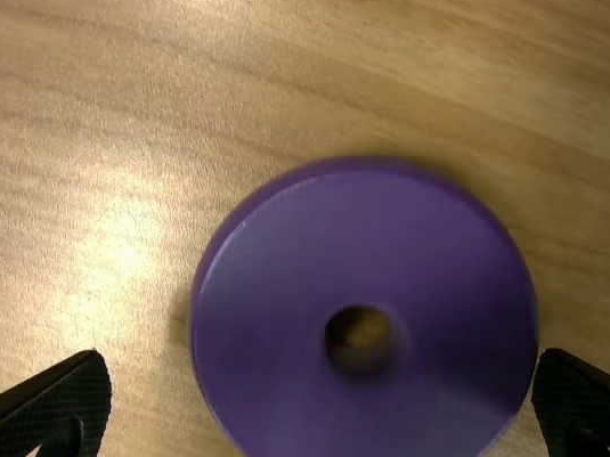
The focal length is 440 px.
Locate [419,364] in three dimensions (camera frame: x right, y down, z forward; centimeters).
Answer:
(2.3, 2.8, 9.0)

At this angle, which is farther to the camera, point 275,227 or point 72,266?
point 72,266

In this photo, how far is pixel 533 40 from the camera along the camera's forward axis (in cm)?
9.9

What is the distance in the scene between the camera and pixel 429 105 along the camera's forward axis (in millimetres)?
103

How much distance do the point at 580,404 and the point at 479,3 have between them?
86mm

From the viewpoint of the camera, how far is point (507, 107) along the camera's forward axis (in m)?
0.101

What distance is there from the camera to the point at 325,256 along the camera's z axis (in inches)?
3.45

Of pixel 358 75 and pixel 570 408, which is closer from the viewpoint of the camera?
pixel 570 408

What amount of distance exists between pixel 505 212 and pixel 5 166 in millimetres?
125

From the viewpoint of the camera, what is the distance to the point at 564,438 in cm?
8.2

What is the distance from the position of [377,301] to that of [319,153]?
0.039 metres

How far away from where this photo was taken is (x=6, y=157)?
11.2 cm

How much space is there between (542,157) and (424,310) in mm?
48

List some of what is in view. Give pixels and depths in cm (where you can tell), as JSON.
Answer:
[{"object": "purple ring", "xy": [278, 313]}, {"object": "table", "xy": [98, 164], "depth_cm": 11.0}]

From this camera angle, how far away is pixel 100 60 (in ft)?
0.350

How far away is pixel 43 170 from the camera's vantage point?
11.2 centimetres

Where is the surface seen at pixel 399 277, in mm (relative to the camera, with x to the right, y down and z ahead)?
(19, 10, 88)
